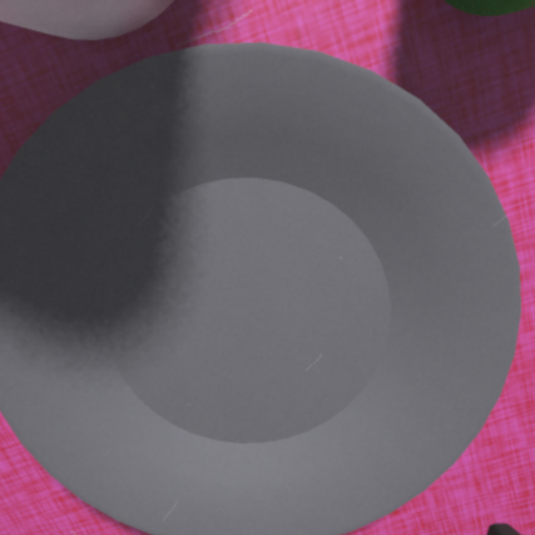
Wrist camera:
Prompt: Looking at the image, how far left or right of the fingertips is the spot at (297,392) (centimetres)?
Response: 2.0 cm right

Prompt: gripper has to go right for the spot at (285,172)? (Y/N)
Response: Y

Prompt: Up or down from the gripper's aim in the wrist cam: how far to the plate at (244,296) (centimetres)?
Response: 0.7 cm up

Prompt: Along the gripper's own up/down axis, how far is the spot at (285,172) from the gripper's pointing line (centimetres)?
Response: 5.5 cm up

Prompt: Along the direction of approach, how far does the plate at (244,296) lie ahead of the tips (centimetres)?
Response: 11.1 cm

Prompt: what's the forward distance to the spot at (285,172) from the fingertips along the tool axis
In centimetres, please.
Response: 11.0 cm

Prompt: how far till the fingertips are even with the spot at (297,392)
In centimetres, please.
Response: 11.1 cm

